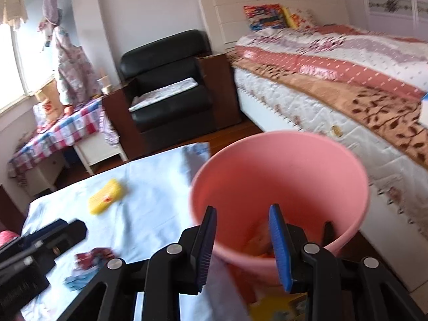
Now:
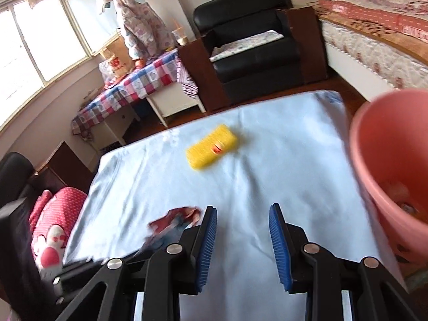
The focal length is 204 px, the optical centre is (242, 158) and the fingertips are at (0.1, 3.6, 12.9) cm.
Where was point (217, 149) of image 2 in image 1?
[107, 199]
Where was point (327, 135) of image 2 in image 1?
[182, 185]
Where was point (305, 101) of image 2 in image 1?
[174, 155]
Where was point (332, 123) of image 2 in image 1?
[188, 173]
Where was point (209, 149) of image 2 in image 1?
[102, 199]
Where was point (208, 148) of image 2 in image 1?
[101, 198]
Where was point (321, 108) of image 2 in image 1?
[184, 161]
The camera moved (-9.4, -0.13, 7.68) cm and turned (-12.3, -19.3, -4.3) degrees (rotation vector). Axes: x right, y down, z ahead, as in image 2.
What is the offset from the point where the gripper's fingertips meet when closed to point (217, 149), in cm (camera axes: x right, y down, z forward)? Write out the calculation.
Match in image 1: (107, 199)
Lens distortion: too large to triangulate
Depth by eye ≈ 29.2 cm
Right of the camera = (x − centre x) × depth ÷ focal length = (217 − 242) × 29.2 ÷ 204 = -3.6 cm
Down from the camera = (y − centre y) × depth ÷ focal length = (149 − 158) × 29.2 ÷ 204 = -1.3 cm
Offset = (right, down, depth) − fingertips = (-3.6, -1.3, 29.2) − (0.1, 3.6, 12.9) = (-3.7, -4.9, 16.3) cm
Is that point where the fingertips would close? no
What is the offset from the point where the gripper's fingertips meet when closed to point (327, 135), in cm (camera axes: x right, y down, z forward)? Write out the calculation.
Match in image 1: (182, 185)
Lens distortion: too large to triangulate
Depth by eye ≈ 24.2 cm
Right of the camera ≈ 10.8 cm
Down from the camera ≈ -2.9 cm
Offset = (right, down, depth) − fingertips = (10.8, -2.9, 24.2) − (0.1, 3.6, 12.9) = (10.7, -6.5, 11.3) cm
Is that point where the fingertips would close? no
